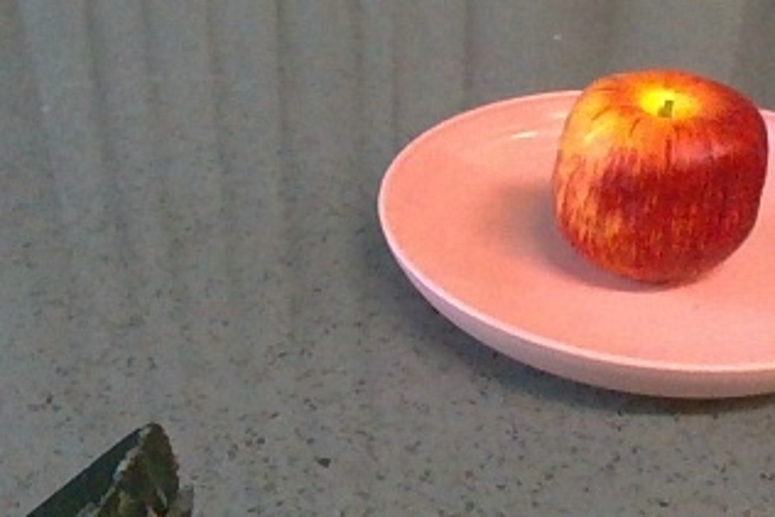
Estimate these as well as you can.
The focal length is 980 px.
Sliding the apple straight sideways out of the frame, which way is the longer trip, right or left?
left
Starting at the middle of the photo, does the path to the apple head towards or away from the left border?
away from
